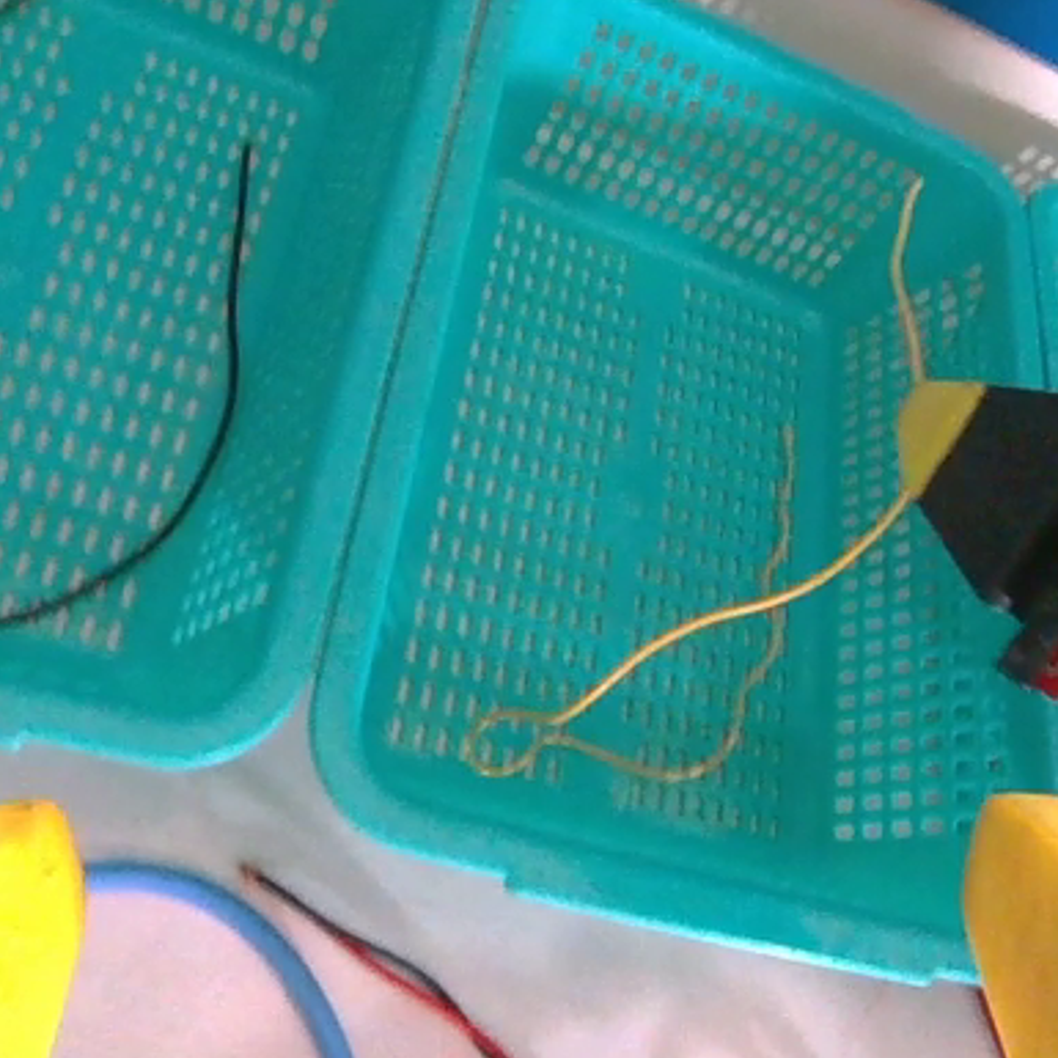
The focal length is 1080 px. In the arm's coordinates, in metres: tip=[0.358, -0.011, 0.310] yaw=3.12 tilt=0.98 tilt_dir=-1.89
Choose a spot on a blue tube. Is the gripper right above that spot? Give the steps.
Blue tube: at (108, 878)
Spot straight below the gripper: (147, 960)
Gap right in the image ≈ -0.016 m
Gap up in the image ≈ 0.024 m
Image right, in the arm's axes = (cos(yaw), sin(yaw)) = (cos(3.12), sin(3.12)) = (-1.000, 0.022)
Image up, in the arm's axes = (-sin(yaw), cos(yaw)) = (-0.022, -1.000)
Move = gap right * image right + gap up * image up = -0.016 * (-1.000, 0.022) + 0.024 * (-0.022, -1.000) = (0.015, -0.024) m
Goal = tip + move = (0.358, -0.011) + (0.015, -0.024) = (0.373, -0.035) m
Length of the move = sqrt(0.015^2 + (-0.024)^2) = 0.028 m
Lined up (within 0.02 m)? 0.028 >= 0.02, so no
